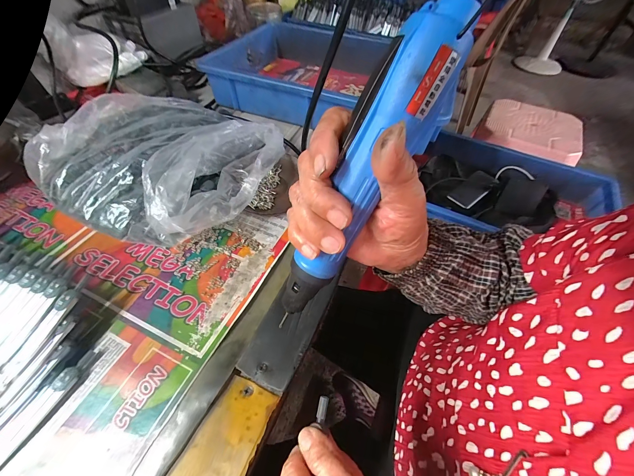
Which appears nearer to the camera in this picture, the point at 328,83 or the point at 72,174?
the point at 72,174

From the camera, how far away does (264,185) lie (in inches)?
14.65

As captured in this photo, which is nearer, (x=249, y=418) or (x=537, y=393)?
(x=537, y=393)

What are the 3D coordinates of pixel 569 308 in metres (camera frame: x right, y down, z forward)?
(0.175, 0.049, 0.187)

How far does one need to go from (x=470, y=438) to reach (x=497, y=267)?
0.488ft

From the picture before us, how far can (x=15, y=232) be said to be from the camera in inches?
12.89

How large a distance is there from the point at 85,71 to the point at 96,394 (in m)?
0.564

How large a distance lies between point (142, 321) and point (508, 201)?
2.144 ft

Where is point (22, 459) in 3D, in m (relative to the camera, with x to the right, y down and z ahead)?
(-0.217, 0.163, 0.199)

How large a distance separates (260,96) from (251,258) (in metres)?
0.318

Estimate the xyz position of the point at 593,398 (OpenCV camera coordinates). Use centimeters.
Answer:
(16.7, 9.7, 16.2)

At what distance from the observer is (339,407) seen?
2.558ft

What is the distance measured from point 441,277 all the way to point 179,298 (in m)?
0.255

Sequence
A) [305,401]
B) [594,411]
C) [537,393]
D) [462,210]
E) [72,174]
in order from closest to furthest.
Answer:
[594,411], [537,393], [72,174], [462,210], [305,401]

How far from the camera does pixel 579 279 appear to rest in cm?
19.0

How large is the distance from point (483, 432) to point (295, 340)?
16.8 cm

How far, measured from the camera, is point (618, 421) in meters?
0.149

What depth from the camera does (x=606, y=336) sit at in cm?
16.2

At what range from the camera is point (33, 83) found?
441 millimetres

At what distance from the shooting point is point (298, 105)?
0.457 metres

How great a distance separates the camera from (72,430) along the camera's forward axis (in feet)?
0.689

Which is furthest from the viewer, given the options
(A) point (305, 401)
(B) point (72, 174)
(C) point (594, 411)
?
(A) point (305, 401)
